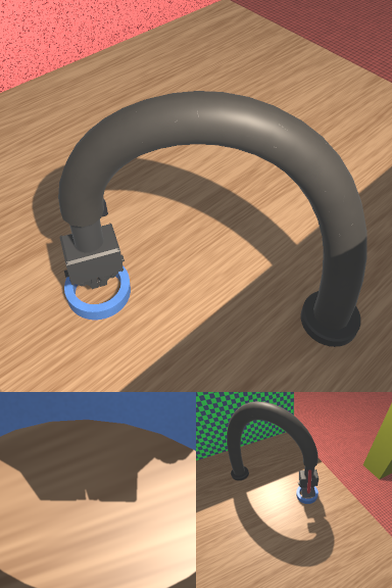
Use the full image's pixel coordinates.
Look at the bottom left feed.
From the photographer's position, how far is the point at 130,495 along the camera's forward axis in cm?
12.1

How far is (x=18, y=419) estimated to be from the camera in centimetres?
9.0

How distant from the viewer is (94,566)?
0.132 m

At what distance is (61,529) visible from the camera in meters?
0.128

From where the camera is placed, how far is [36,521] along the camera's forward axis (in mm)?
128
